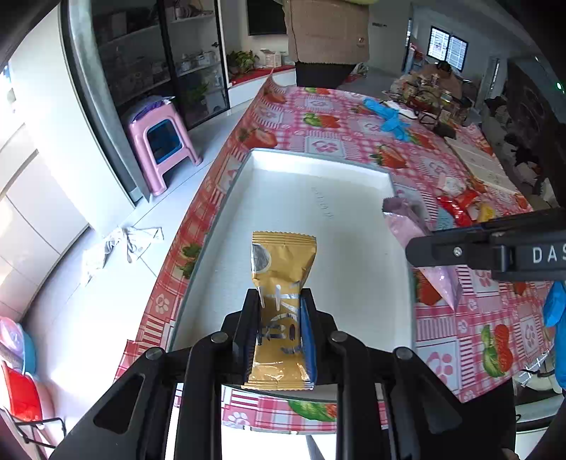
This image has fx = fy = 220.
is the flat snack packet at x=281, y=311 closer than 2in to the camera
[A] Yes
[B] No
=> B
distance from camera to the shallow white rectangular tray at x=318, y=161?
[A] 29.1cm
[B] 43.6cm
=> A
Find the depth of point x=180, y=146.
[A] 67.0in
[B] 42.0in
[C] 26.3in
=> B
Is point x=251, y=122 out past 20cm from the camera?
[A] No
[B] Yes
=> B
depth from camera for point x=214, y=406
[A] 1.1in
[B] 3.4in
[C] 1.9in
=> C
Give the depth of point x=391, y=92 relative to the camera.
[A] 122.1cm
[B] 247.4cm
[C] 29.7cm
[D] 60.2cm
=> A
